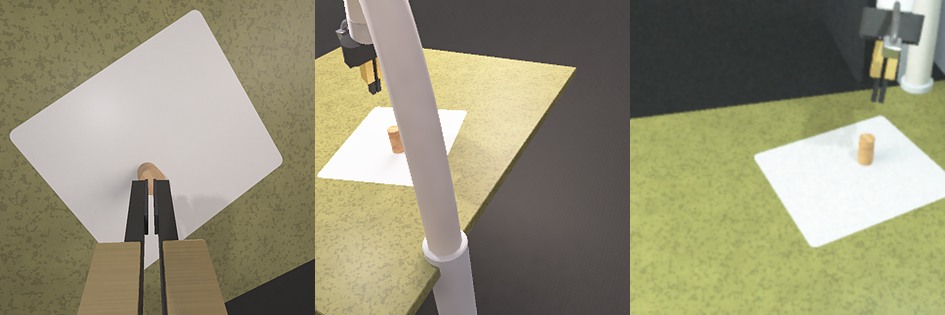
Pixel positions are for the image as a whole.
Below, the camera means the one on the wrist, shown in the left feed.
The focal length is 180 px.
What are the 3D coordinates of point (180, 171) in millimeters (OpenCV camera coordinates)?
(41, 25, 322)

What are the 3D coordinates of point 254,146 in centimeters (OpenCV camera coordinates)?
(18.3, -2.1, 33.9)

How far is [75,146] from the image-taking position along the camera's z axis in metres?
0.291

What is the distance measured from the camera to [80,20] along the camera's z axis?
0.275 metres

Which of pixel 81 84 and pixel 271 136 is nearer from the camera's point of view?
pixel 81 84

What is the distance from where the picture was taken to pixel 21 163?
28.2cm

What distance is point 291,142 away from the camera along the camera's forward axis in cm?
35.0

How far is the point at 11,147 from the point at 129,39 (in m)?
0.253

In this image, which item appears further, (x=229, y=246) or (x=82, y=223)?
(x=229, y=246)

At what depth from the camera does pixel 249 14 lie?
1.025 ft

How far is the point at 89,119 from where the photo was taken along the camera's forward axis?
290mm

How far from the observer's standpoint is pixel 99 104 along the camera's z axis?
0.290 meters

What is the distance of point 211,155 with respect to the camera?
1.076 ft

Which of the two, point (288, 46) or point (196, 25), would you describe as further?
point (288, 46)

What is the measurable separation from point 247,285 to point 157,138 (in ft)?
1.161

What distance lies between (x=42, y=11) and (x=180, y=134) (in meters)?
0.280

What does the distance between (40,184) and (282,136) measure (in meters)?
0.443

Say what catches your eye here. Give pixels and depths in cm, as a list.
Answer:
- cylinder (149, 174): 24.2 cm
